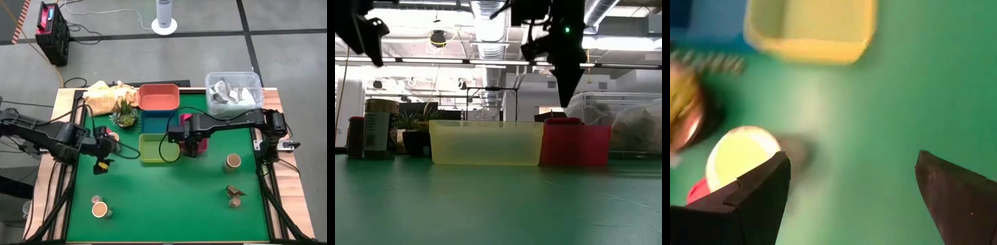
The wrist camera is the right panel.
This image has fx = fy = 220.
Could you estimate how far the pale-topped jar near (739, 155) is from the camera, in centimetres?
19.0 cm
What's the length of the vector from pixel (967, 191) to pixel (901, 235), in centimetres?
23.8 cm
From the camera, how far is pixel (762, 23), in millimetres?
250 mm
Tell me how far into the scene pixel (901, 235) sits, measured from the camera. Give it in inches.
10.7 in
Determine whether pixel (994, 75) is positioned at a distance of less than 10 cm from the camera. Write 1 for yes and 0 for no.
0
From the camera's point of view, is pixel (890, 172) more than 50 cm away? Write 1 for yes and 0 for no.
0
